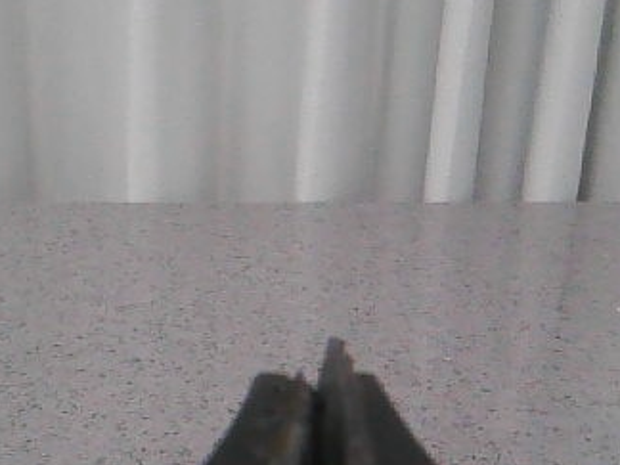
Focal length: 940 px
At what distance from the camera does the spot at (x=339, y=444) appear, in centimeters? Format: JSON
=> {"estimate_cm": 9.8}
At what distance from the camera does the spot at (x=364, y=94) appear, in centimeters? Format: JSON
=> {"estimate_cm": 74.1}
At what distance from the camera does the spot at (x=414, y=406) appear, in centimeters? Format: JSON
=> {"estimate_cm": 47.1}
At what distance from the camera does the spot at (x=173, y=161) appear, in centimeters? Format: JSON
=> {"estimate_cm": 73.4}
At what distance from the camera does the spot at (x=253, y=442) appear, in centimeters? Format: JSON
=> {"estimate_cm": 9.6}
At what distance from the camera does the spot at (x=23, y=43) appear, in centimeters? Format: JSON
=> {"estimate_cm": 70.2}
